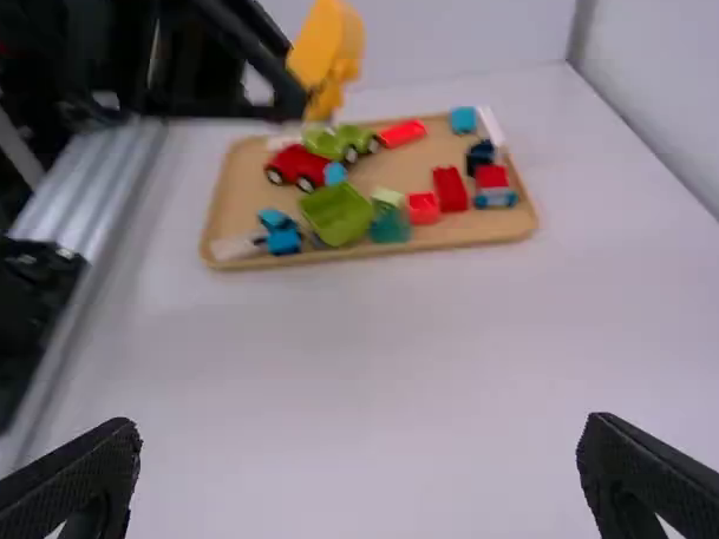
**Question:** Estimate how far the tray @ (399, 169) lies from the spot at pixel (677, 5) in the physical scene.
**Answer:** 0.379m.

**Question:** Estimate how far the spot at pixel (113, 439) lies from the spot at pixel (333, 425) in the physical scene.
**Answer:** 0.306m.

**Question:** Estimate how far the spot at pixel (221, 475) lies from the spot at pixel (534, 416) in the physical scene.
**Answer:** 0.249m.

